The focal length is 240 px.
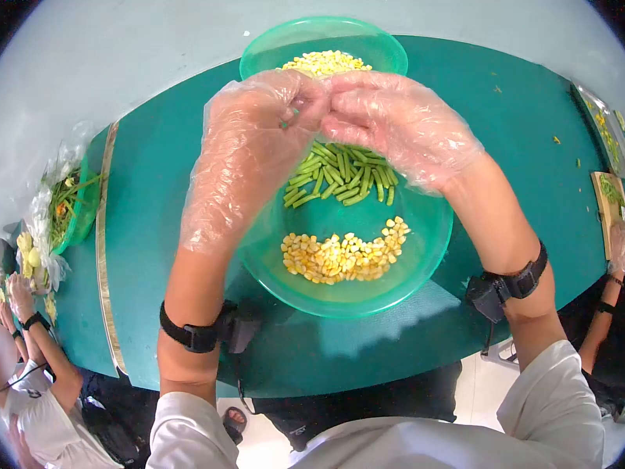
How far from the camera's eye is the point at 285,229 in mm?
301

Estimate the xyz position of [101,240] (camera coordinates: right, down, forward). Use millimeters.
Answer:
(-430, 5, 348)

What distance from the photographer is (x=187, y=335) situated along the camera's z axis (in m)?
0.19

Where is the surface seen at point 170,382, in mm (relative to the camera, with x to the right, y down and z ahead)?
(-172, 175, 210)

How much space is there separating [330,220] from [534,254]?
25.4cm

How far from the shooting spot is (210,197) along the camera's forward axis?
0.15 metres

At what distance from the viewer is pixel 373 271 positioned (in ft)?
0.90

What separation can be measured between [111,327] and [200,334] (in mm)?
341

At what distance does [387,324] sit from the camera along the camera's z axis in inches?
11.19

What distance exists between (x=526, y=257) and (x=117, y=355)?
67.2 cm

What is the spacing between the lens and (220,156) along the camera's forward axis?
0.456ft

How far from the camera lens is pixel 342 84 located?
0.17 m

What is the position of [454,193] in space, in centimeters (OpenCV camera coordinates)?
(12.2, -3.7, 17.9)

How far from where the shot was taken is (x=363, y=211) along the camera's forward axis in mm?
304

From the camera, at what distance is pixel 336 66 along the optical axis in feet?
1.09

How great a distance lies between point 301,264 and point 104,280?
1.363 feet
